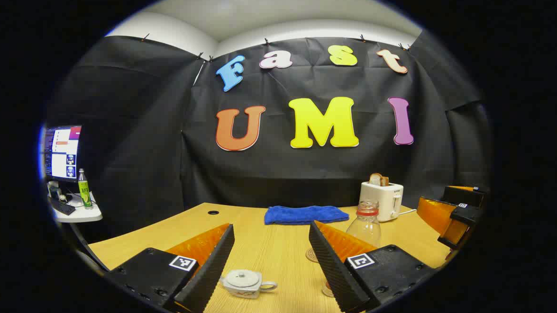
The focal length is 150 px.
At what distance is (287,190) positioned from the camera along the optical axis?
2.383ft

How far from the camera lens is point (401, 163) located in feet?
2.001

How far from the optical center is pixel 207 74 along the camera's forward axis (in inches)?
37.33

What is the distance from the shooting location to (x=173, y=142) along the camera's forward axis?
822 millimetres

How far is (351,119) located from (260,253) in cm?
75.6

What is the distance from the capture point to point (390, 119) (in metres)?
0.636

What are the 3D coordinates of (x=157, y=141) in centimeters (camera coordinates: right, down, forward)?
(-74.2, -12.0, 71.4)

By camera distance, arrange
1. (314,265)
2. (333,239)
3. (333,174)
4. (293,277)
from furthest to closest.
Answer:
(333,174), (314,265), (293,277), (333,239)

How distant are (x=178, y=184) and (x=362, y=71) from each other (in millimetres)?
1438

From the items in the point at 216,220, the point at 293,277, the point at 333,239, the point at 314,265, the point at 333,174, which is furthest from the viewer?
the point at 333,174

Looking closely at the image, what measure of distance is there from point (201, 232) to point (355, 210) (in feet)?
2.147

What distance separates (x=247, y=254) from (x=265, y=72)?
3.553 ft

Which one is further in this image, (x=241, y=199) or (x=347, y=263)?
(x=241, y=199)

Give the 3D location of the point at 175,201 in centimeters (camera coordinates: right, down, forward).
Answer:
(-66.5, 31.7, 77.0)

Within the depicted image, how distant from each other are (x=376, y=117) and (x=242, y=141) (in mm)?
751

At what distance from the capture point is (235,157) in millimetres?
802

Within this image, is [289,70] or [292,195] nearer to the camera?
[292,195]

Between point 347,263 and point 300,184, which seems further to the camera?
point 300,184

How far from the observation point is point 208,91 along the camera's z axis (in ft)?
3.061

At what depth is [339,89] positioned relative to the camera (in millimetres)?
729

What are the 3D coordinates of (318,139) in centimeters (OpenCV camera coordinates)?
(19.9, -9.7, 72.5)

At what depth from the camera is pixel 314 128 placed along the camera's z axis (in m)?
0.737

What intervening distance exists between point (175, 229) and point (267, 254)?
0.332 m
